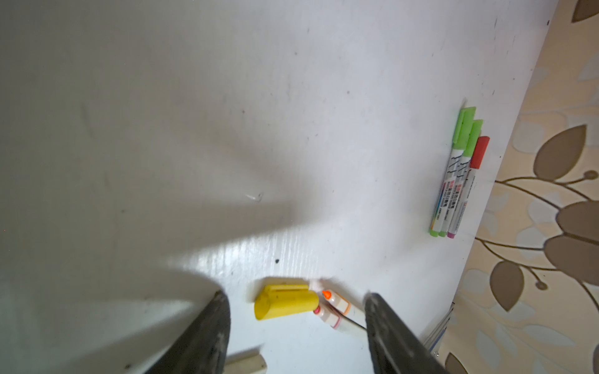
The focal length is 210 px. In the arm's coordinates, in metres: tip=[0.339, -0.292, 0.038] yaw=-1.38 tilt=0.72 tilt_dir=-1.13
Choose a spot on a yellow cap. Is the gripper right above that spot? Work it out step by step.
Yellow cap: at (281, 300)
Spot straight below the gripper: (268, 278)
Gap right in the picture ≈ 0.003 m
Gap up in the picture ≈ -0.011 m
Picture right, in the arm's axes = (cos(yaw), sin(yaw)) = (cos(-1.38), sin(-1.38)) = (0.190, -0.982)
Picture up, in the arm's axes = (-sin(yaw), cos(yaw)) = (0.982, 0.190)
Move = gap right × picture right + gap up × picture up = 0.003 × (0.190, -0.982) + (-0.011) × (0.982, 0.190) = (-0.010, -0.005) m
Target = tip + move = (0.339, -0.292) + (-0.010, -0.005) = (0.329, -0.297) m
Length of the move = √((-0.010)² + (-0.005)²) = 0.011 m
Lined up (within 0.02 m)? 0.011 < 0.02, so yes
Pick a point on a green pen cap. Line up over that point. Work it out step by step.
Green pen cap: at (477, 125)
Spot straight below the gripper: (268, 278)
Gap right in the picture ≈ 0.274 m
Gap up in the picture ≈ 0.068 m
Picture right, in the arm's axes = (cos(yaw), sin(yaw)) = (cos(-1.38), sin(-1.38)) = (0.190, -0.982)
Picture up, in the arm's axes = (-sin(yaw), cos(yaw)) = (0.982, 0.190)
Move = gap right × picture right + gap up × picture up = 0.274 × (0.190, -0.982) + 0.068 × (0.982, 0.190) = (0.119, -0.256) m
Target = tip + move = (0.339, -0.292) + (0.119, -0.256) = (0.458, -0.548) m
Length of the move = √(0.119² + (-0.256)²) = 0.282 m
Lined up before the move (within 0.02 m)? 0.282 ≥ 0.02, so no
